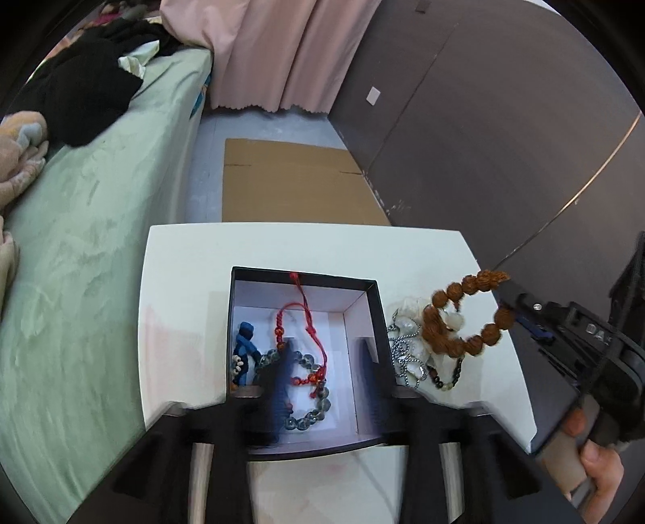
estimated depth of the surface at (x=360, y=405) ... 17.6 cm.
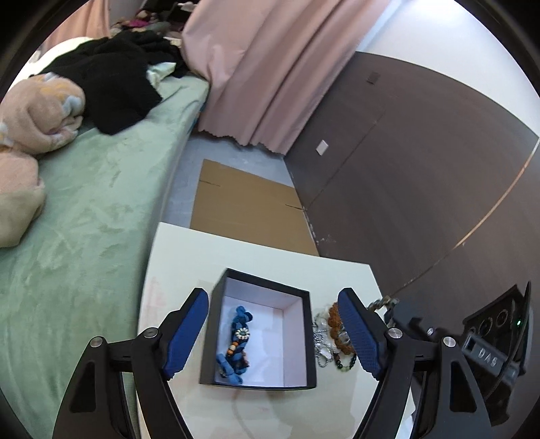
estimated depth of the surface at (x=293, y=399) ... 18.6 cm.
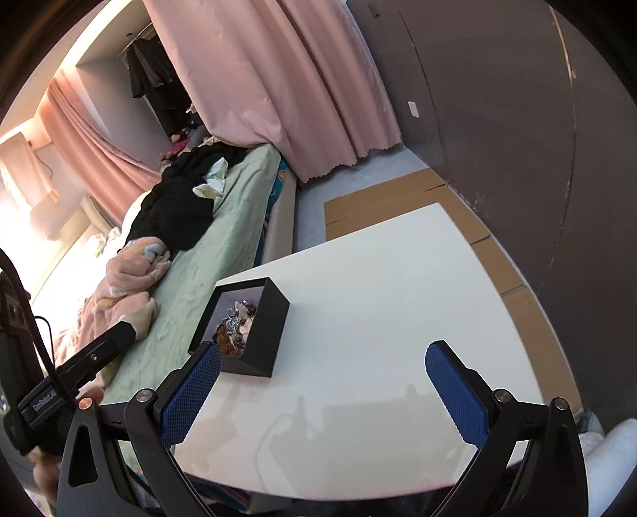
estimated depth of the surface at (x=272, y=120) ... 118.2 cm.
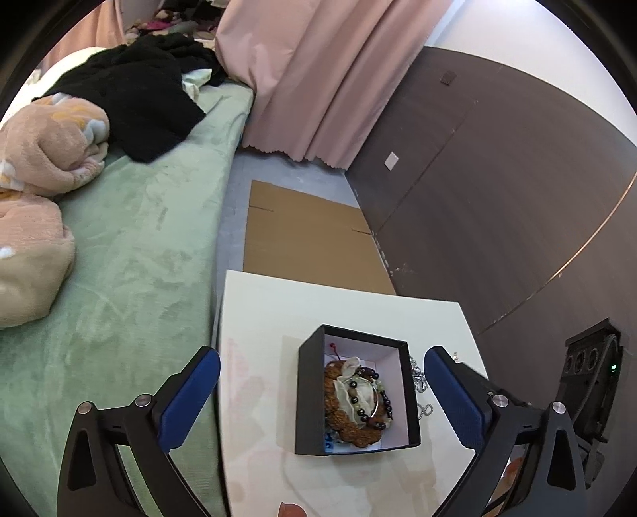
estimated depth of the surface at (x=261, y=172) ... 124.1 cm.
